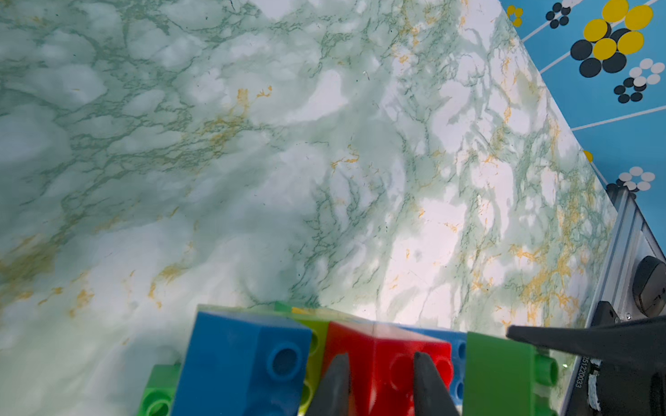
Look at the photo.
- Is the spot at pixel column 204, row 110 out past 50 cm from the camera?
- No
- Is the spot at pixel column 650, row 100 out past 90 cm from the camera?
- No
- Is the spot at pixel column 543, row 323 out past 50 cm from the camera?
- No
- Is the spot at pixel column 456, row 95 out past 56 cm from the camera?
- No
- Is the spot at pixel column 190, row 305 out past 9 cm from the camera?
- Yes
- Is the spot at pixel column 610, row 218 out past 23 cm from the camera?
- Yes
